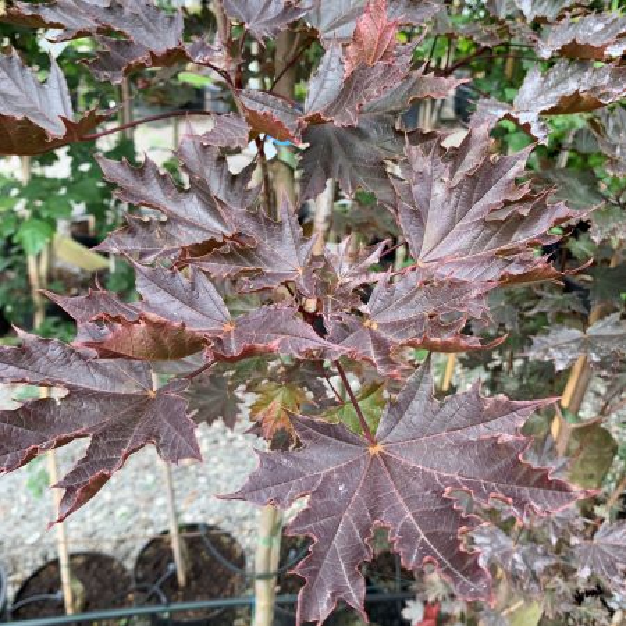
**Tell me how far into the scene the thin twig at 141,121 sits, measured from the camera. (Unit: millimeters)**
~520 millimeters

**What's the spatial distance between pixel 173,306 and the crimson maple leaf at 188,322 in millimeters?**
~10 millimeters

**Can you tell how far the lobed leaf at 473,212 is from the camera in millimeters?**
~480 millimeters

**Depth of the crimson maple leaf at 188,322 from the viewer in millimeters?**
~451 millimeters

